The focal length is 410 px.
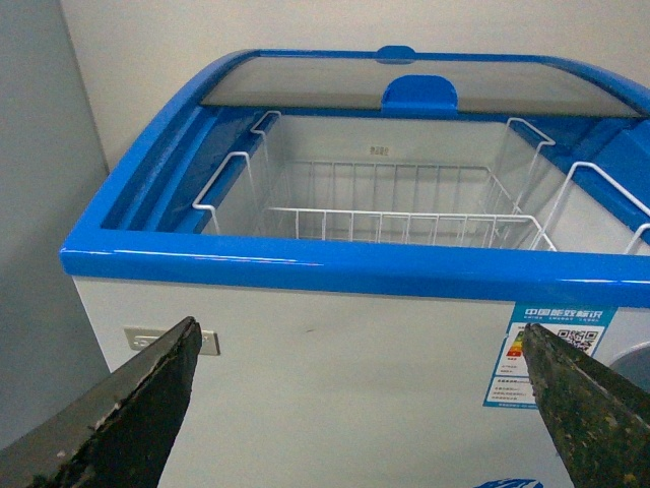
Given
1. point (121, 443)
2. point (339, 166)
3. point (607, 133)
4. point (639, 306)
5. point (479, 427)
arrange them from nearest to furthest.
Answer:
point (121, 443) → point (639, 306) → point (479, 427) → point (607, 133) → point (339, 166)

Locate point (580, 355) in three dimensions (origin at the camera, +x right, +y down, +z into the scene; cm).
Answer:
(5.4, 2.2, 8.5)

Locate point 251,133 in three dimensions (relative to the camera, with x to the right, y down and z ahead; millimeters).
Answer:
(-105, -167, 581)

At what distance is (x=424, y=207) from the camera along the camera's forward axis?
2.619 ft

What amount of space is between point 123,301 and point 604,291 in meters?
0.322

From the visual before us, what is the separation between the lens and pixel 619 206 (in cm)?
40.2

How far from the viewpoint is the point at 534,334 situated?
96 mm

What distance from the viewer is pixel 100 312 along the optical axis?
11.65 inches

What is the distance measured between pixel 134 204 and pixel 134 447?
27.7cm

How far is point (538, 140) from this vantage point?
0.582m

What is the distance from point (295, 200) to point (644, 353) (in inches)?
24.18

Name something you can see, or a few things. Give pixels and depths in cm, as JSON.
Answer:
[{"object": "fridge", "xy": [345, 266], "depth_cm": 25.3}]

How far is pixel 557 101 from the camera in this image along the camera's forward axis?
0.456 meters

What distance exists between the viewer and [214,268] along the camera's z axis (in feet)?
0.860

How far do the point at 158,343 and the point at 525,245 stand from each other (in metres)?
0.571

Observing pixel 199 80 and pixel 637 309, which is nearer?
pixel 637 309

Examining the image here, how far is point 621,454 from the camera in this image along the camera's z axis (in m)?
0.071

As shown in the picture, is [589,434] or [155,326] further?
[155,326]
